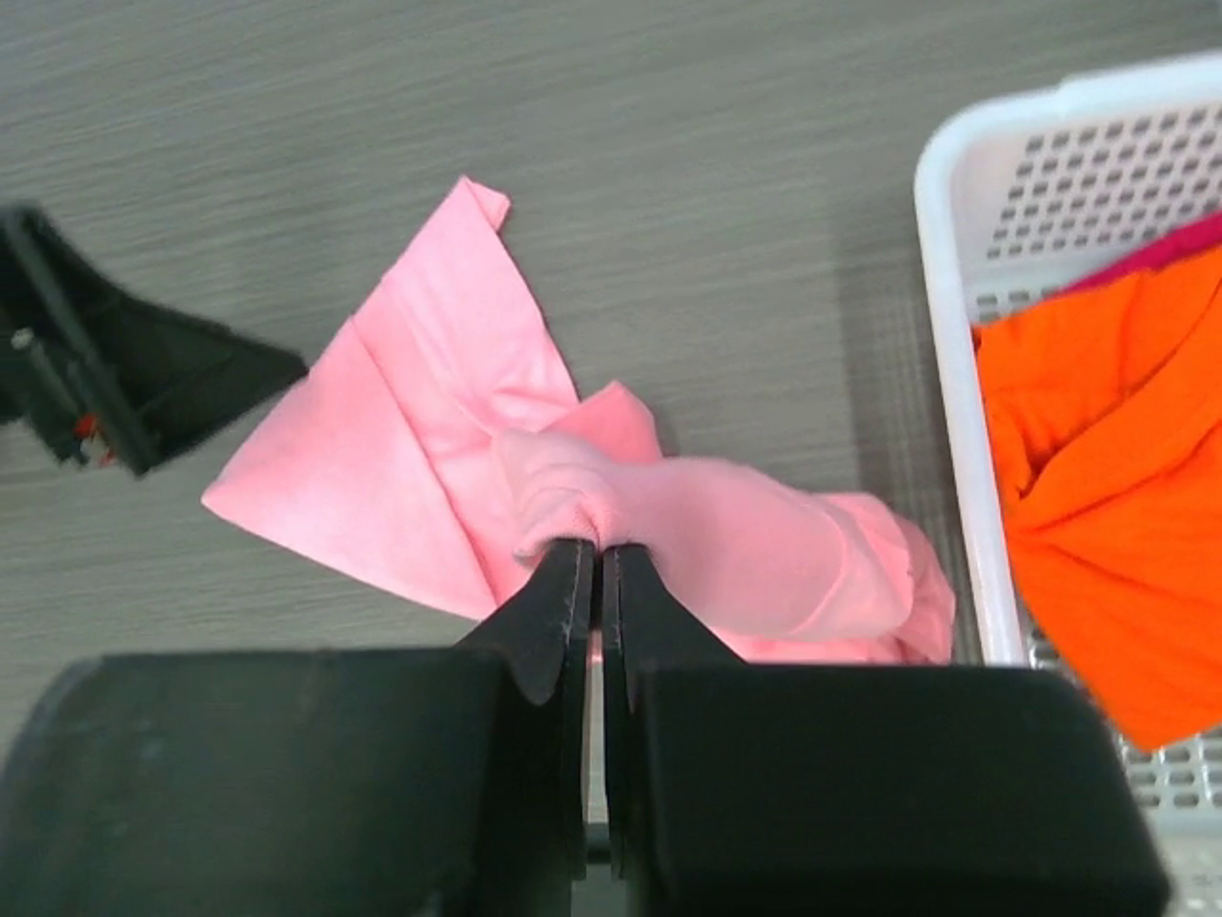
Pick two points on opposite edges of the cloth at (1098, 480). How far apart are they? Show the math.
Physical size ~ 18.8 cm
Edge pixels: (1098, 287), (1098, 700)
Size in pixels = 700 - 287 = 413 px
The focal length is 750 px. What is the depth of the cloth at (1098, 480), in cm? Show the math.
Depth = focal length * physical size / size in pixels = 750 * 18.8 / 413 = 34.1 cm
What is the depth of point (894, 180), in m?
0.41
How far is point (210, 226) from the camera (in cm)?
50.9
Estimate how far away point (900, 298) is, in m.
0.40
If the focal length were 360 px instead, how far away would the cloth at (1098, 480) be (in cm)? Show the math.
Depth = focal length * physical size / size in pixels = 360 * 18.8 / 413 = 16.4 cm
